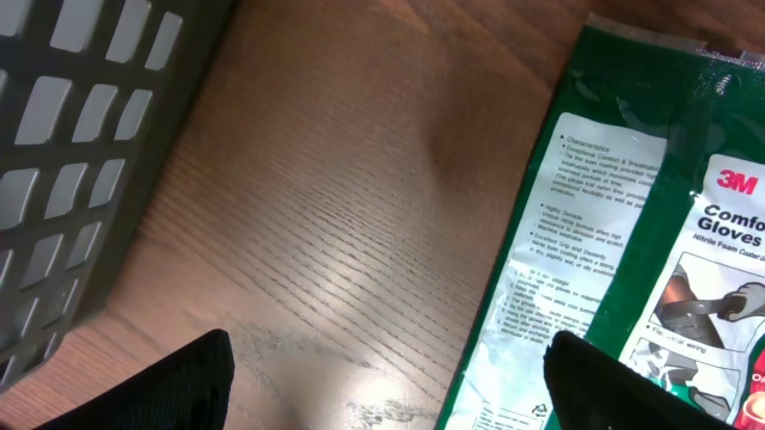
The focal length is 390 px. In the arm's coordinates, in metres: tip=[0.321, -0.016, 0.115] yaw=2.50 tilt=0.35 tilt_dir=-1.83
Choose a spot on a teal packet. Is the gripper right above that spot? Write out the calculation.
Teal packet: at (630, 264)
Going straight down, the gripper lands at: (412, 246)
Offset right in the picture ≈ 0.107 m
Offset up in the picture ≈ -0.001 m
Picture right, in the arm's axes = (cos(yaw), sin(yaw)) = (cos(2.50), sin(2.50)) = (-0.801, 0.598)
Picture up, in the arm's axes = (-sin(yaw), cos(yaw)) = (-0.598, -0.801)
Move = offset right · picture right + offset up · picture up = 0.107 · (-0.801, 0.598) + (-0.001) · (-0.598, -0.801) = (-0.085, 0.065) m
Target = tip + move = (0.321, -0.016) + (-0.085, 0.065) = (0.236, 0.049) m
Distance to move = √((-0.085)² + 0.065²) = 0.107 m
Lined up (within 0.02 m)? 0.107 ≥ 0.02, so no
